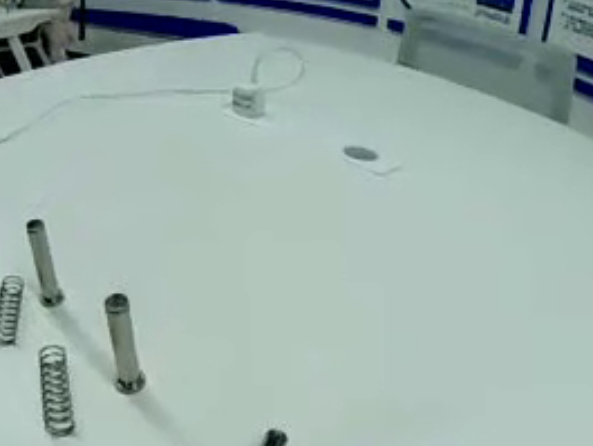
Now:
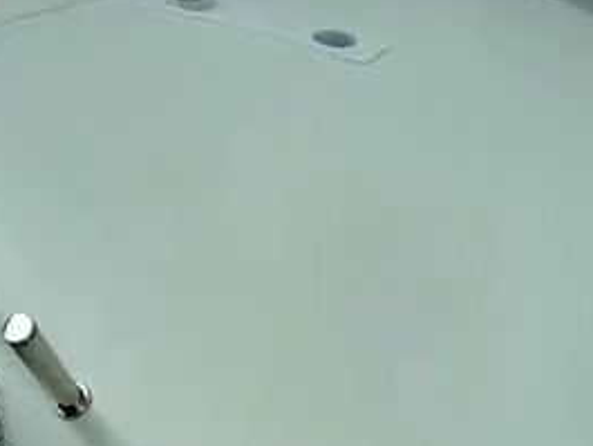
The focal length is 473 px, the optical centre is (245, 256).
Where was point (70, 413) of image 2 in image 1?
[128, 389]
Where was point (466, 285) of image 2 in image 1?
[445, 339]
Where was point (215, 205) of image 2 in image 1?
[256, 264]
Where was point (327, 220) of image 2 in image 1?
[341, 285]
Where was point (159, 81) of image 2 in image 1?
[217, 170]
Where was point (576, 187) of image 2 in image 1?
[550, 278]
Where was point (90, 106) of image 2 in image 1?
[159, 180]
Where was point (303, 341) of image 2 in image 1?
[315, 362]
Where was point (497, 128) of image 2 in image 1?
[488, 232]
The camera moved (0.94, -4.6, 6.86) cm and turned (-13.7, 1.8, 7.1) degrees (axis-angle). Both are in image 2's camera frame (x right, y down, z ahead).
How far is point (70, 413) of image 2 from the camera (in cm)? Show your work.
Match in image 1: (128, 389)
Lens distortion: too large to triangulate
Estimated depth ≈ 17.9 cm
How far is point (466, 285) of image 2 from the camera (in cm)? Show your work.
Match in image 1: (445, 339)
Lens distortion: too large to triangulate
Estimated depth ≈ 22.0 cm
